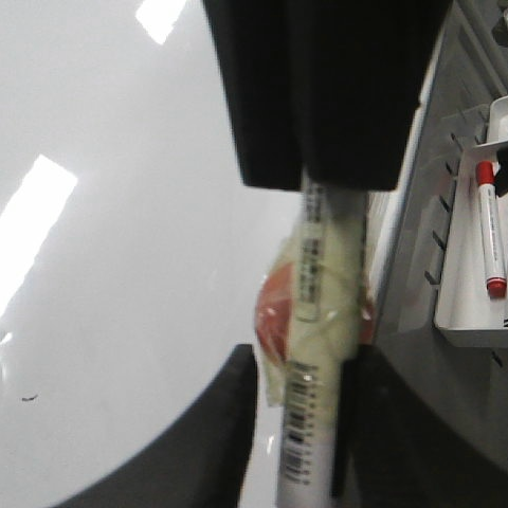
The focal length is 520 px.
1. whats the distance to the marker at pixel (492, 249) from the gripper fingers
0.34 metres
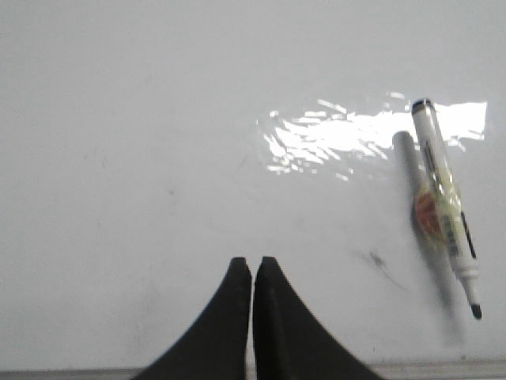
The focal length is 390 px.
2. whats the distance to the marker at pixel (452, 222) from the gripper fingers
0.17 metres
